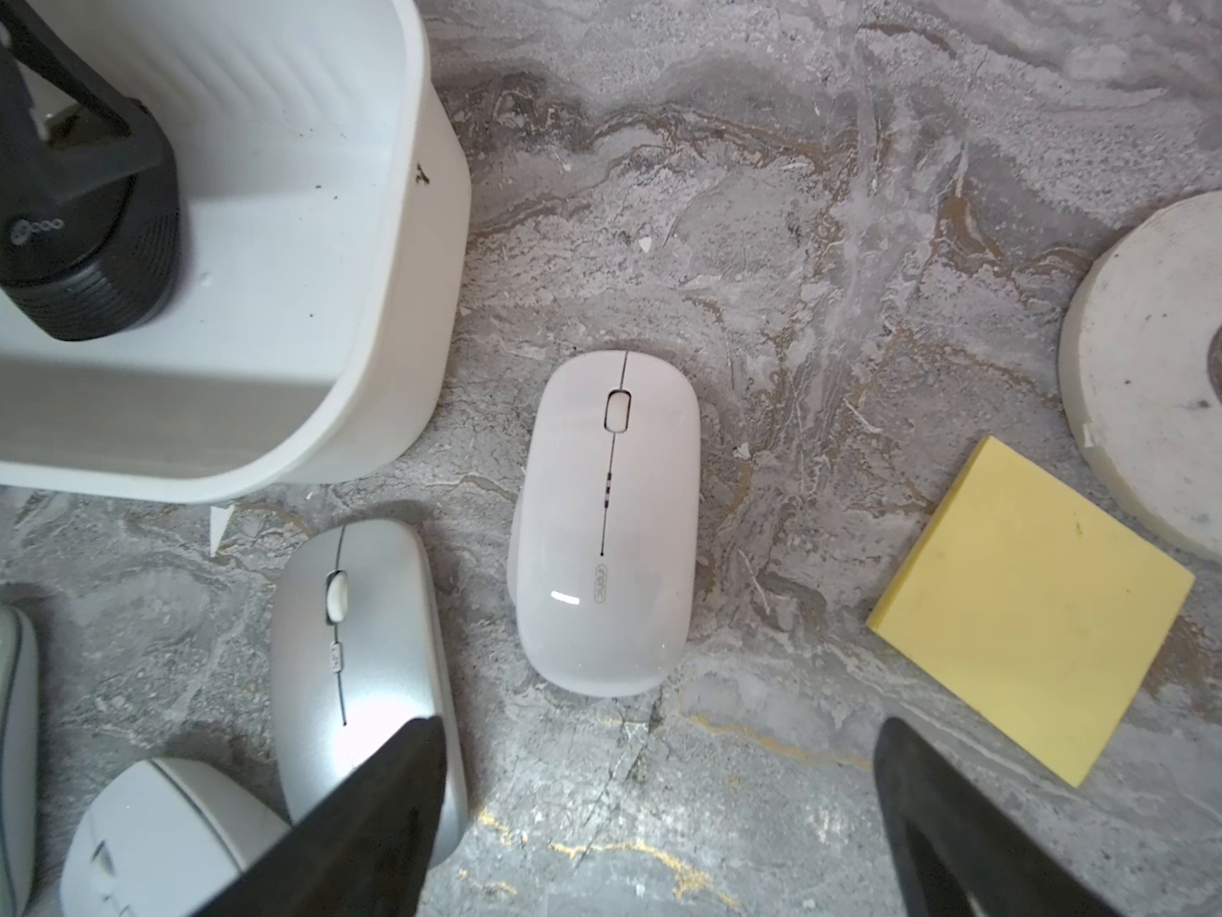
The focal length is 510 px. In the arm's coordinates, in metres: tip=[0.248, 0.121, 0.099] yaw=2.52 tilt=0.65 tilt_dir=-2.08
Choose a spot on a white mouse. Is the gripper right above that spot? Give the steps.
White mouse: pixel (605, 529)
Going straight down, the gripper lands at: (683, 662)
Offset right in the picture ≈ -0.025 m
Offset up in the picture ≈ 0.040 m
Picture right, in the arm's axes = (cos(yaw), sin(yaw)) = (cos(2.52), sin(2.52)) = (-0.813, 0.582)
Picture up, in the arm's axes = (-sin(yaw), cos(yaw)) = (-0.582, -0.813)
Move = offset right × picture right + offset up × picture up = -0.025 × (-0.813, 0.582) + 0.040 × (-0.582, -0.813) = (-0.003, -0.047) m
Target = tip + move = (0.248, 0.121) + (-0.003, -0.047) = (0.245, 0.074) m
Distance to move = √((-0.003)² + (-0.047)²) = 0.047 m
Lined up (within 0.02 m)? 0.047 ≥ 0.02, so no
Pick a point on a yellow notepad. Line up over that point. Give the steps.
Yellow notepad: pixel (1032, 603)
Going straight down, the gripper lands at: (683, 662)
Offset right in the picture ≈ 0.115 m
Offset up in the picture ≈ 0.020 m
Picture right, in the arm's axes = (cos(yaw), sin(yaw)) = (cos(2.52), sin(2.52)) = (-0.813, 0.582)
Picture up, in the arm's axes = (-sin(yaw), cos(yaw)) = (-0.582, -0.813)
Move = offset right × picture right + offset up × picture up = 0.115 × (-0.813, 0.582) + 0.020 × (-0.582, -0.813) = (-0.105, 0.051) m
Target = tip + move = (0.248, 0.121) + (-0.105, 0.051) = (0.143, 0.172) m
Distance to move = √((-0.105)² + 0.051²) = 0.117 m
Lined up before moving (within 0.02 m)? 0.117 ≥ 0.02, so no
